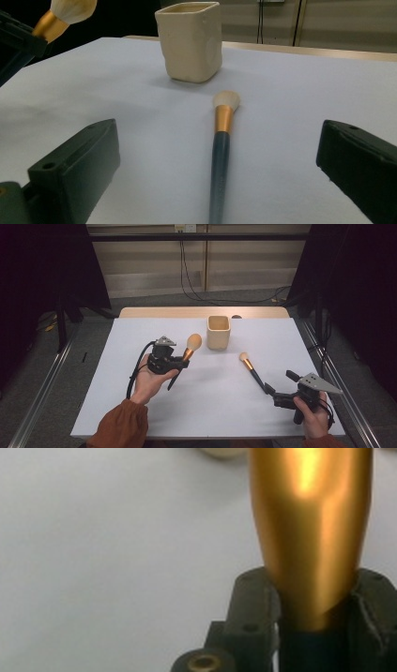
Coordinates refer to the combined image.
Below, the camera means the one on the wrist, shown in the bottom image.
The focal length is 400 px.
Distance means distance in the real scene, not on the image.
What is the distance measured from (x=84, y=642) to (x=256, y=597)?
0.453 feet

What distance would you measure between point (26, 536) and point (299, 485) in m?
0.186

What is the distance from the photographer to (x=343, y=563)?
0.075m

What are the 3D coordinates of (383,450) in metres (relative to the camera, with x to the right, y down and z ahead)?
(0.137, -0.082, 0.278)

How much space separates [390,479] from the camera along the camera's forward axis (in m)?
0.262

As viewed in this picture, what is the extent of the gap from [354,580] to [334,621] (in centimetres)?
1.0

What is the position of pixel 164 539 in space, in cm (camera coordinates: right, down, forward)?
(-1.7, -1.1, 22.8)

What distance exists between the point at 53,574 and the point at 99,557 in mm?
23

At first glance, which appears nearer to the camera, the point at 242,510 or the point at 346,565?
the point at 346,565

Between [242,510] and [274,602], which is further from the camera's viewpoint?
[242,510]

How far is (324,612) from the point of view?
7.6 centimetres

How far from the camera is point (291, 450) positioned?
0.245 ft

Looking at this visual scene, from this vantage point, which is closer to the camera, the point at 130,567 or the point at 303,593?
the point at 303,593

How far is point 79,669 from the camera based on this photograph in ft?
0.618

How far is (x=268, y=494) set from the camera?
0.078 metres

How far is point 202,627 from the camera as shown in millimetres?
200

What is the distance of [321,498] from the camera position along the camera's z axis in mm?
74
